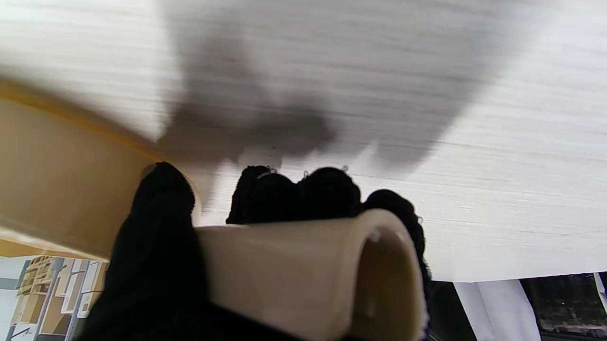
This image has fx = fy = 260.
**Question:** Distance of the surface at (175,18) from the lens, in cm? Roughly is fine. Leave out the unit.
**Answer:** 6

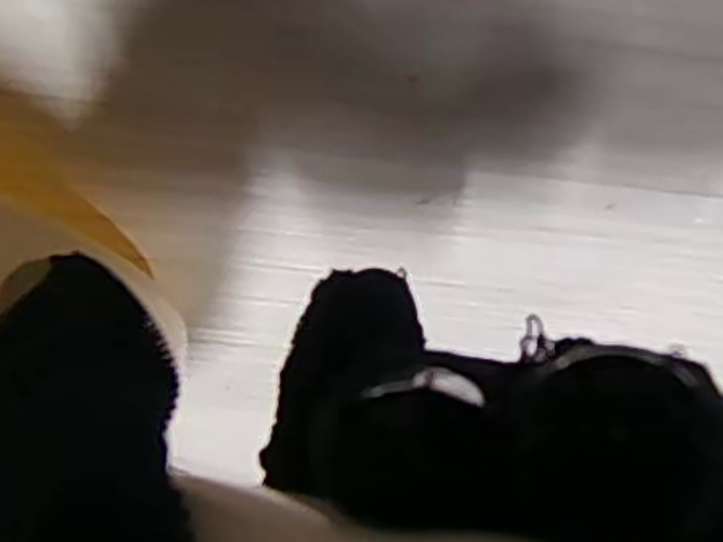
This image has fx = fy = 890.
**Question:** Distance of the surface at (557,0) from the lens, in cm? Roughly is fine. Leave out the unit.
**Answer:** 9

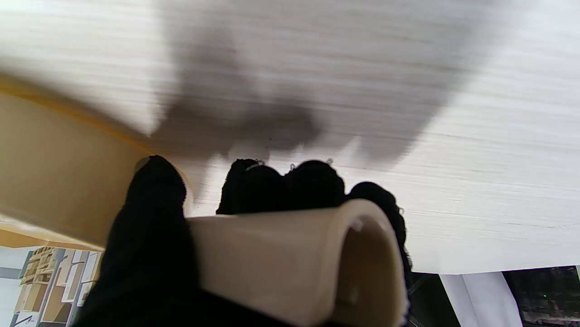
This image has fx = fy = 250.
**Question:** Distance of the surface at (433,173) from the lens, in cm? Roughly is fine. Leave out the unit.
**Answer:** 13

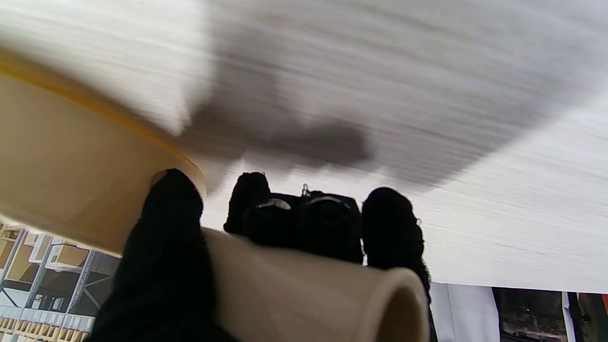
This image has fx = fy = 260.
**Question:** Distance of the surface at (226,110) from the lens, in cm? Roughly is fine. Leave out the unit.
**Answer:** 9

